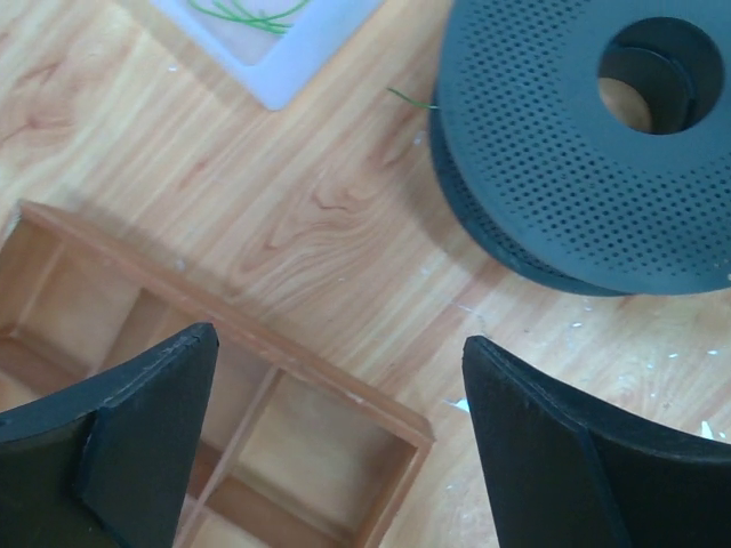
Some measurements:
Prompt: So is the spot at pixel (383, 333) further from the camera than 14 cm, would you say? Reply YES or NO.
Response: YES

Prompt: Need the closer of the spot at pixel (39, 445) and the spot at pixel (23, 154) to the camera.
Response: the spot at pixel (39, 445)

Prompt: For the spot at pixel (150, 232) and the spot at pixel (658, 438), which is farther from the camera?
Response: the spot at pixel (150, 232)

